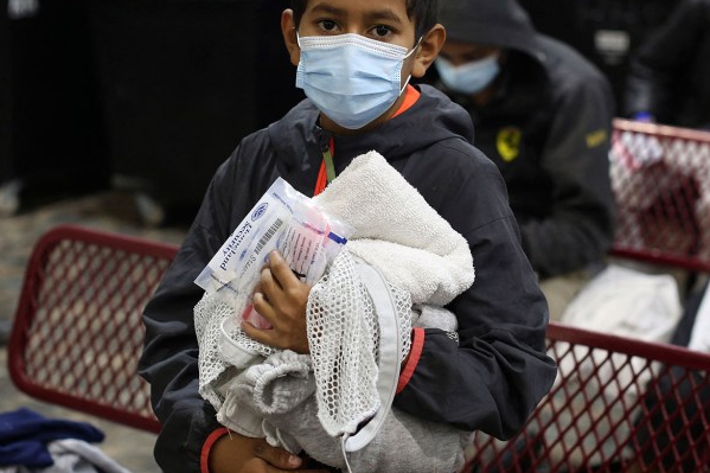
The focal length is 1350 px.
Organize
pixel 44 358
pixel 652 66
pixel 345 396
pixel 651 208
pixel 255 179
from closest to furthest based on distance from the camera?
pixel 345 396 → pixel 255 179 → pixel 44 358 → pixel 651 208 → pixel 652 66

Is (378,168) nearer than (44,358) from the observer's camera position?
Yes

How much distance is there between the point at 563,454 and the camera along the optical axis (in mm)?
2561

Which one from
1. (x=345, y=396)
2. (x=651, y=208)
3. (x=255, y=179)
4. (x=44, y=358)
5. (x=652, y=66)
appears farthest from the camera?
(x=652, y=66)

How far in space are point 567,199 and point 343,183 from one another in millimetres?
1589

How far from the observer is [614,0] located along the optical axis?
533 centimetres

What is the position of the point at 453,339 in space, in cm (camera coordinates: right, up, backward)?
(12, -13, -168)

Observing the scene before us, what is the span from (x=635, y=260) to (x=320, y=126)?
191 centimetres

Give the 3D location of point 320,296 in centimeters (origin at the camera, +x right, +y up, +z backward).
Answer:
(-4, -7, -158)

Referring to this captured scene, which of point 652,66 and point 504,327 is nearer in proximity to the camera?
point 504,327

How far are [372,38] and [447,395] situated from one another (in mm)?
469

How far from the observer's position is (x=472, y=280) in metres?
1.66

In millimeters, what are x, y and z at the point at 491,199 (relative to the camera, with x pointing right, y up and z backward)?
(178, 48, -1755)

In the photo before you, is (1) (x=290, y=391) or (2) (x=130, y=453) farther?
(2) (x=130, y=453)

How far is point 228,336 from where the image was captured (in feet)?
5.43

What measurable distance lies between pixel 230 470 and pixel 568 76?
69.0 inches

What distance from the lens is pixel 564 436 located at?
269 centimetres

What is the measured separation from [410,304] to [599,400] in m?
1.36

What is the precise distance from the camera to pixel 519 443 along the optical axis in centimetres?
266

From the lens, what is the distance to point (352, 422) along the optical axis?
157 centimetres

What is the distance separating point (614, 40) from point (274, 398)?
401cm

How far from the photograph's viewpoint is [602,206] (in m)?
3.17

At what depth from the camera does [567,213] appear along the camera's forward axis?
3.19 m
